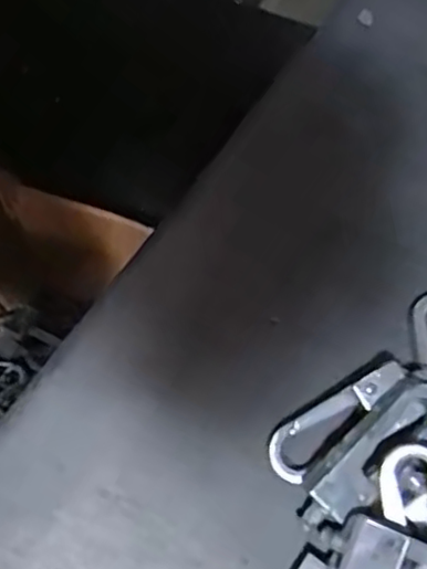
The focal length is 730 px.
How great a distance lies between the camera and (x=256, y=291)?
0.190 m

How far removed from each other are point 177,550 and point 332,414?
4.9cm

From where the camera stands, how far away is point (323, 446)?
17.5 centimetres

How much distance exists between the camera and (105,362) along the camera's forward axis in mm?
181

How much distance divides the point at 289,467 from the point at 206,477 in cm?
2.0

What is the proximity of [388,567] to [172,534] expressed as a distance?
0.050 meters

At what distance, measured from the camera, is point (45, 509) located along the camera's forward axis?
0.170m

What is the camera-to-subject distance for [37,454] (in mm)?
173

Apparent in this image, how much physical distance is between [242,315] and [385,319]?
0.121 feet

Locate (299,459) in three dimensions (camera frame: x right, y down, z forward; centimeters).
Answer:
(2.0, 4.2, 17.5)

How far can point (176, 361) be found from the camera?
0.182m

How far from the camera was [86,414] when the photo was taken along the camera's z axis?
0.177 meters

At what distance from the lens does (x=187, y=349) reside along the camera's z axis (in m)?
0.183

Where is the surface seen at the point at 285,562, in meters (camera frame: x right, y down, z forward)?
(0.017, 0.066, 0.170)

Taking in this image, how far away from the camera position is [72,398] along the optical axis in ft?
0.584

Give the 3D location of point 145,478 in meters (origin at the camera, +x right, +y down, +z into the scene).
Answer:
(-0.017, 0.048, 0.174)
